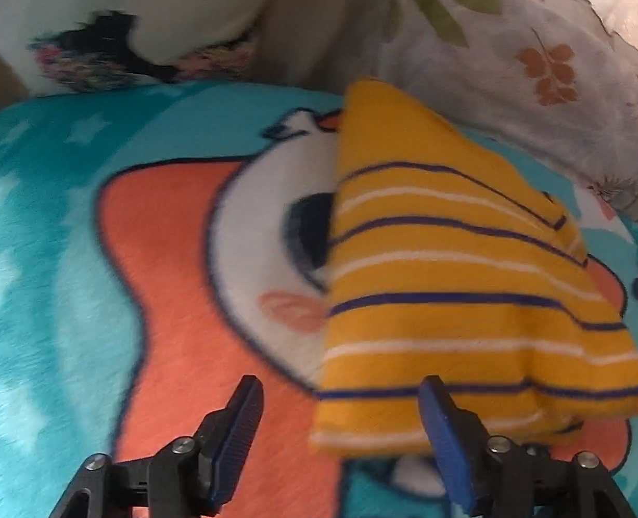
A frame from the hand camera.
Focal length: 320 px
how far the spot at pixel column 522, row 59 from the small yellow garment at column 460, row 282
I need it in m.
0.254 metres
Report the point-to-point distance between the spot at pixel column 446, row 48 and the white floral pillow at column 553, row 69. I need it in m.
0.111 metres
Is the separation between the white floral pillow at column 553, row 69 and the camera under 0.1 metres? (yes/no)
no
